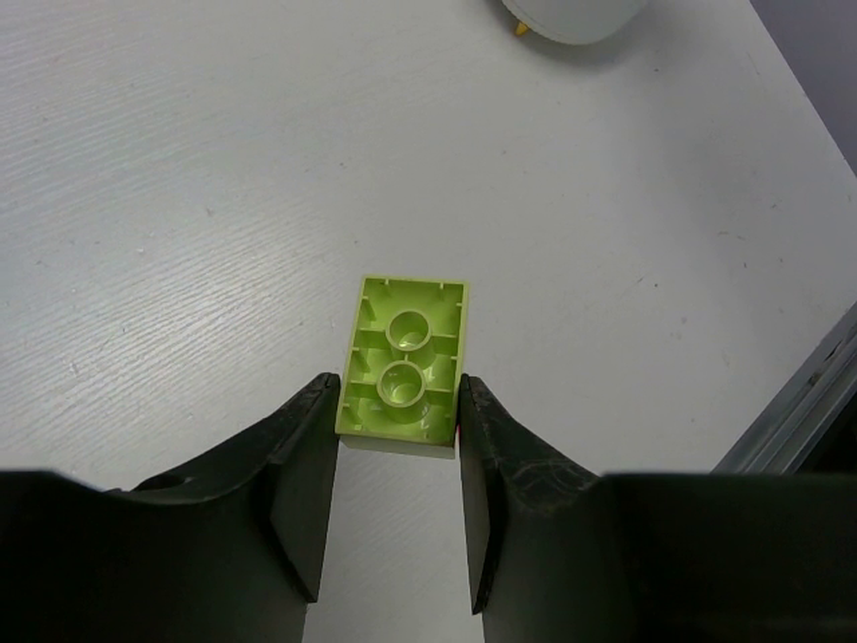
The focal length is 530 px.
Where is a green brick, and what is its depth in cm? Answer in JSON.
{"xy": [406, 348], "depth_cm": 14.2}
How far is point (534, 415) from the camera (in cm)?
36.4
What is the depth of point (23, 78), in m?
0.288
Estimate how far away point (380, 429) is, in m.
0.139
